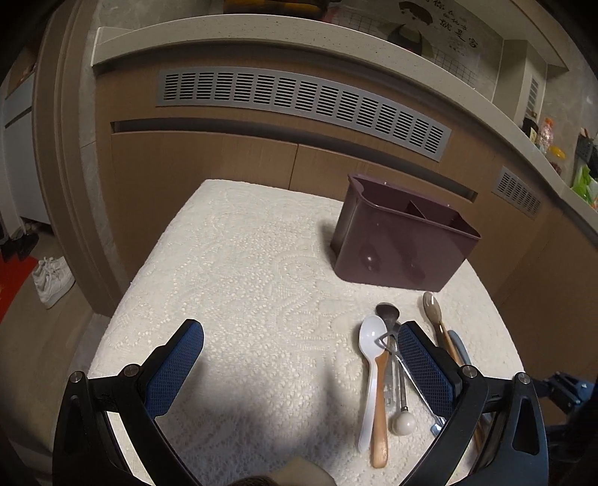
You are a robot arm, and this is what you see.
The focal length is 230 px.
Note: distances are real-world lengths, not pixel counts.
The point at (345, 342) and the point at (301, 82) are 0.395 m apart.
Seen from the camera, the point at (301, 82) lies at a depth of 0.316 m.
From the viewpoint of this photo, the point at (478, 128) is 0.327 m away.
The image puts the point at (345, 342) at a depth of 0.208 m.
